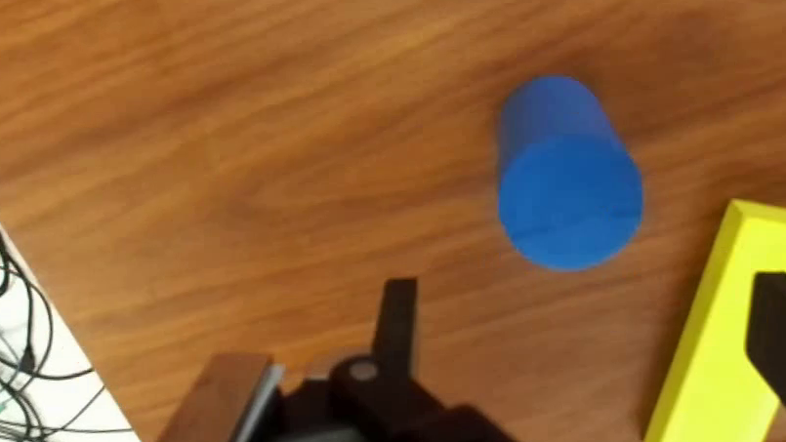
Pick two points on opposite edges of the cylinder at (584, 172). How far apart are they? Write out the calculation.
Actual span: about 3.4 cm
Endpoints: (497, 174), (639, 172)
Span in the image = sqrt((639 - 497)^2 + (174 - 172)^2) = 142 px
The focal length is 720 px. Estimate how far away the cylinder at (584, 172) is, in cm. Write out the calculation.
Depth = focal length * actual span / span in the image = 720 * 3.4 / 142 = 17.2 cm
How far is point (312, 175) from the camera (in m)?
0.22
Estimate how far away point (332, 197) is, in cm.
22.5
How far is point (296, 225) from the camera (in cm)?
22.8
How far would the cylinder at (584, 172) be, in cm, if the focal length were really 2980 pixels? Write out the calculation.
Depth = focal length * actual span / span in the image = 2980 * 3.4 / 142 = 71.4 cm
